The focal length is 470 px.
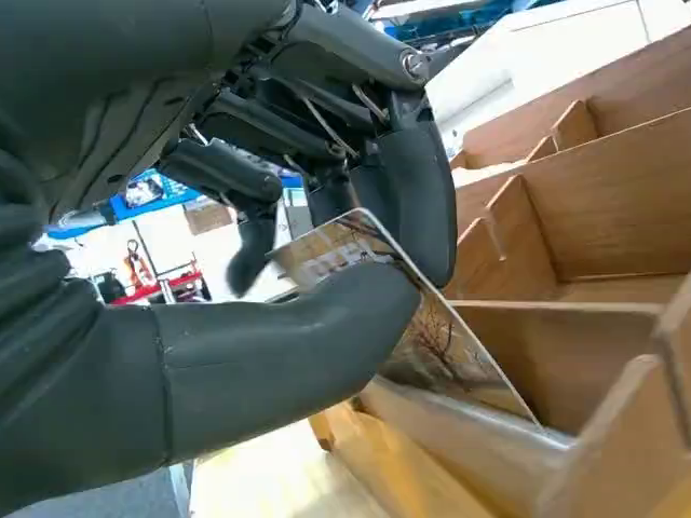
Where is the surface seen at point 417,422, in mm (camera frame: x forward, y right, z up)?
(122, 19, -44)

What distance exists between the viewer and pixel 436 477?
0.123m

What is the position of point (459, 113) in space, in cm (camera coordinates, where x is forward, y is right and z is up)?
(83.2, 20.8, 26.4)

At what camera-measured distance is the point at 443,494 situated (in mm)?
122

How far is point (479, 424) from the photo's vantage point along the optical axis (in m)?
0.095

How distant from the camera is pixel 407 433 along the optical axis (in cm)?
13.2

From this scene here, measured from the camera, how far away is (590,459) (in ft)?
0.230

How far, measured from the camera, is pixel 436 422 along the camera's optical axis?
0.111 metres

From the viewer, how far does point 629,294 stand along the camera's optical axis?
0.156m

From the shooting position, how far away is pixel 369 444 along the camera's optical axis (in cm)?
17.8

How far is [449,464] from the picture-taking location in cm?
11.1

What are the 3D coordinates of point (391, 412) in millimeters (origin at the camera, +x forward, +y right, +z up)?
(140, 14, -47)
